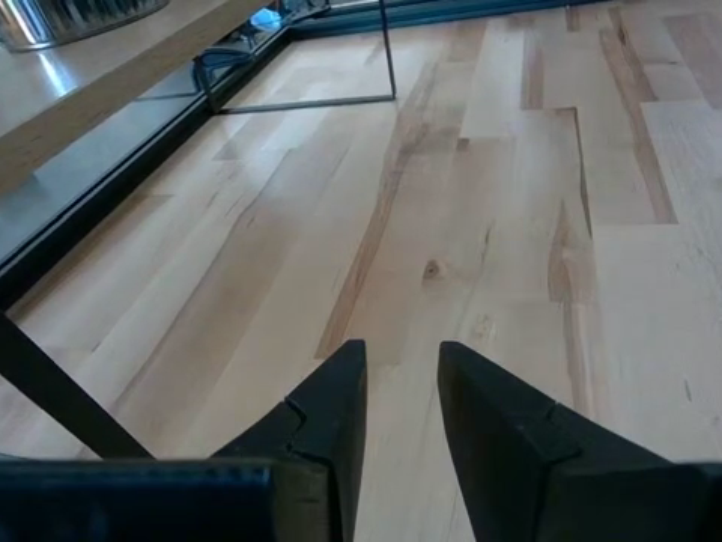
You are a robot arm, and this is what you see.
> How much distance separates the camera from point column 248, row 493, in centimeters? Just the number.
3.5
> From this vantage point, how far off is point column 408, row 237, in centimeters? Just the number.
25.0
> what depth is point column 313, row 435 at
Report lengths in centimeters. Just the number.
6.4
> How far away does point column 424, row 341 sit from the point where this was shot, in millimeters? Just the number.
195
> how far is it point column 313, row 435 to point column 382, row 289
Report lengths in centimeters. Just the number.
15.9
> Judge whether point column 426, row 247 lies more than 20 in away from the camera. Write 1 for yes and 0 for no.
0
